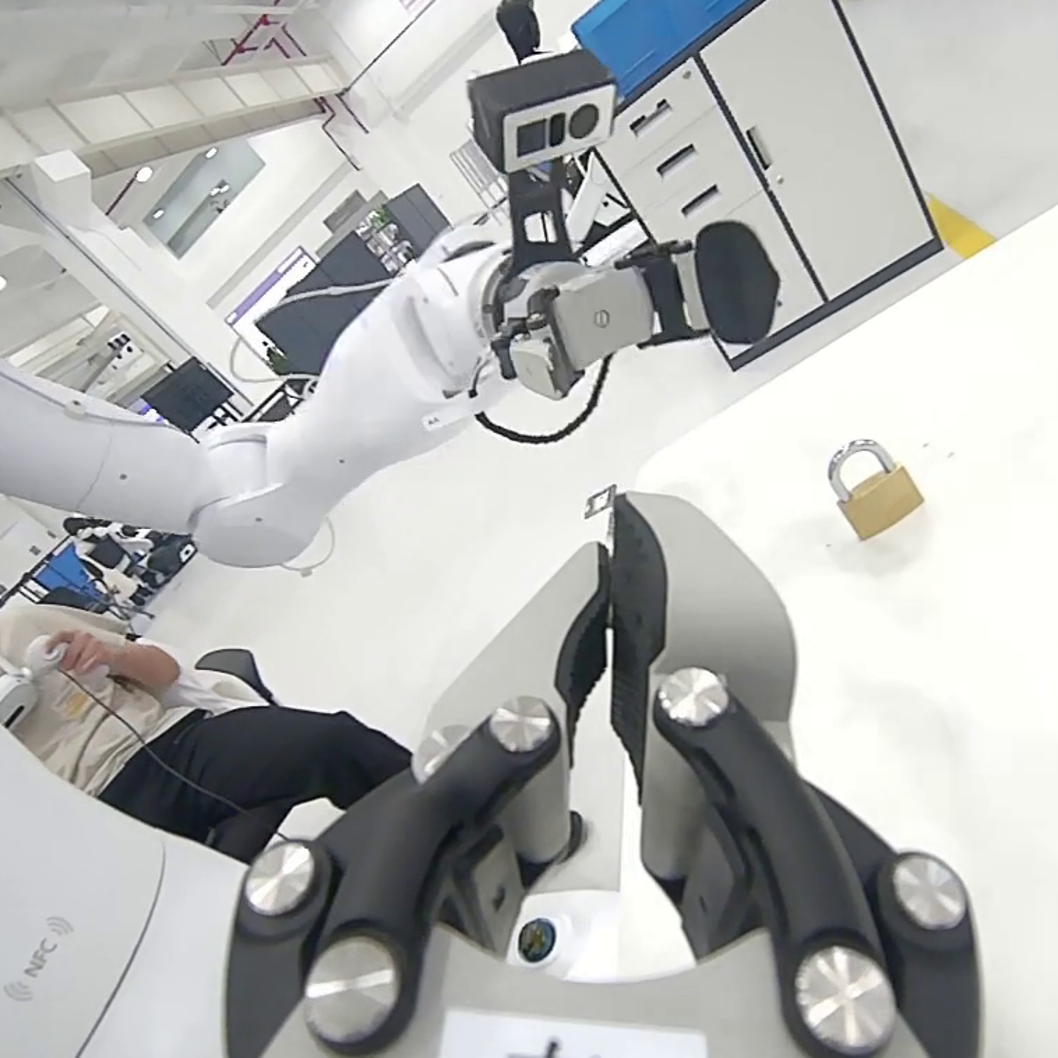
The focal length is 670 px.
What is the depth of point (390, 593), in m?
2.891
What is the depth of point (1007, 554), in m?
0.344
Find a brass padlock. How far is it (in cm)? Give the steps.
Location: (884, 497)
Edges: (839, 504), (901, 466)
Size in pixels = sqrt((901 - 839)^2 + (504 - 466)^2) = 73 px
True size: about 4.1 cm
Depth = focal length * true size / size in pixels = 670 * 4.1 / 73 = 37.6 cm
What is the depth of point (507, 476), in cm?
300.1
